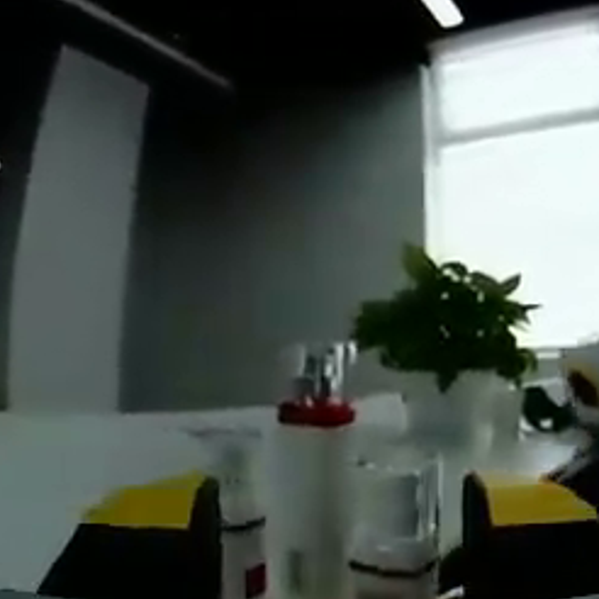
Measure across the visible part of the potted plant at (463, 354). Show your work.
True size: about 36.3 cm
Edges: (356, 323), (527, 373)
Size in pixels = sqrt((527 - 356)^2 + (373 - 323)^2) = 178 px
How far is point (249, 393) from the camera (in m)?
2.980
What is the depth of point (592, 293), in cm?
214.8
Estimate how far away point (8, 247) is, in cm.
242.4
